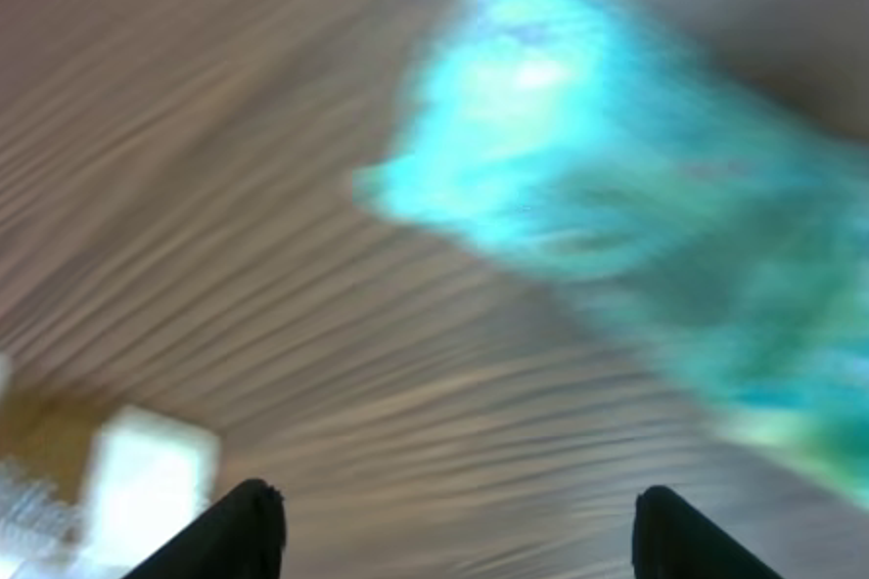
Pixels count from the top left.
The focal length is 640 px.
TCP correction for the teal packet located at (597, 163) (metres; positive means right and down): [0.035, -0.027]
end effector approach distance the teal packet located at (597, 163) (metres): 0.108
